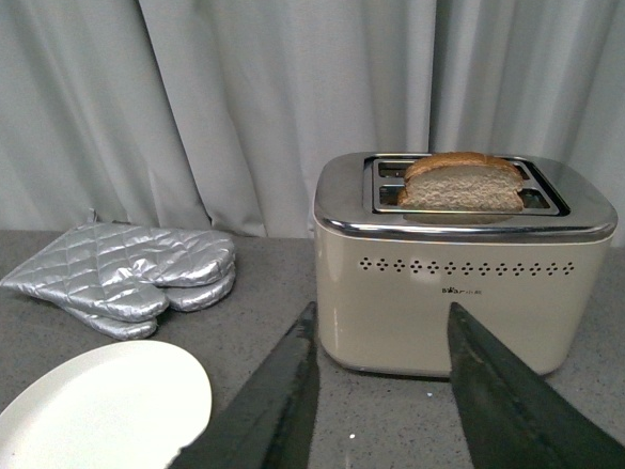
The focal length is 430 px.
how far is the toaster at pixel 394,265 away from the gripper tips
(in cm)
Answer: About 24.1 cm
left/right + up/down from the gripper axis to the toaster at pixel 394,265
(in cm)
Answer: 3.5 cm right and 13.3 cm down
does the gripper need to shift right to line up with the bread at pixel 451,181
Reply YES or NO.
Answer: YES
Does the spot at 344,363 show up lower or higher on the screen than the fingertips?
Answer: Lower
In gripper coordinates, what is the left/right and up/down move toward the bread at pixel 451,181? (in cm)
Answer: 7.9 cm right and 7.2 cm down
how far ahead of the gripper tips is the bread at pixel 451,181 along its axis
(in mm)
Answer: About 226 mm
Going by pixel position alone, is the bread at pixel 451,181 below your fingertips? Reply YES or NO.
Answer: NO
